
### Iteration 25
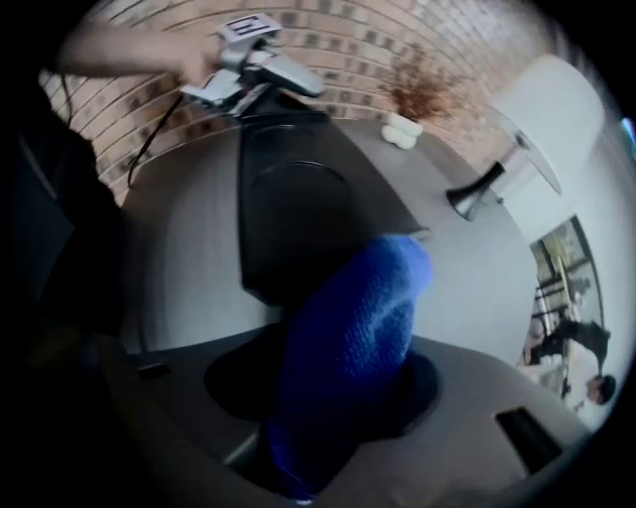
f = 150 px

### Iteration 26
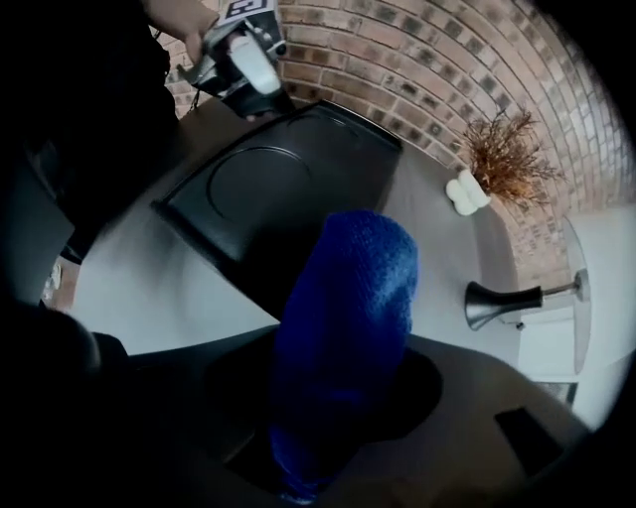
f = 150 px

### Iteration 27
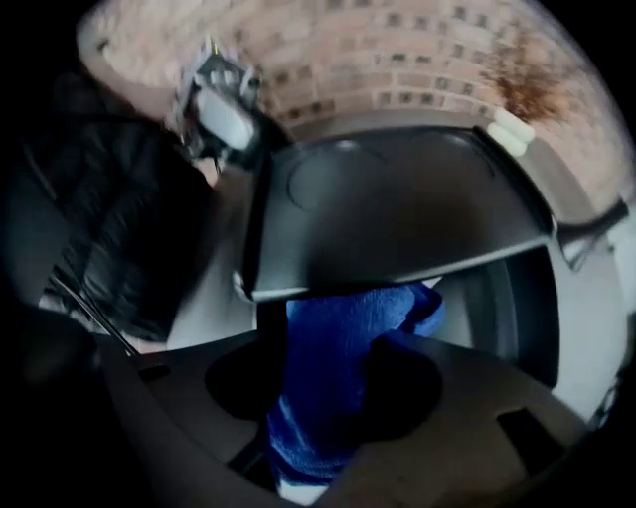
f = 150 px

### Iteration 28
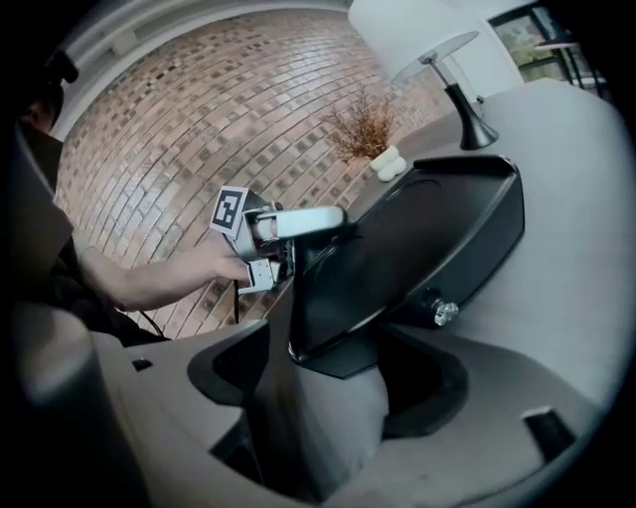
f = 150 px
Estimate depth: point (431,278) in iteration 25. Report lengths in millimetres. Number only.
177
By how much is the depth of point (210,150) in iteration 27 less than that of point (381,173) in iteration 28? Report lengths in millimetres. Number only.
238
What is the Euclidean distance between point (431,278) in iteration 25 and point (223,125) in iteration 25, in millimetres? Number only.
676
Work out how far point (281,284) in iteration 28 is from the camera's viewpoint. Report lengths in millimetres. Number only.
581
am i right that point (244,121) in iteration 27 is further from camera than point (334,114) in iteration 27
No
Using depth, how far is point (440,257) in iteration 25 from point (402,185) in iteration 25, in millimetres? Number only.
152
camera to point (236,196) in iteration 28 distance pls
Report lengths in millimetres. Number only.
179
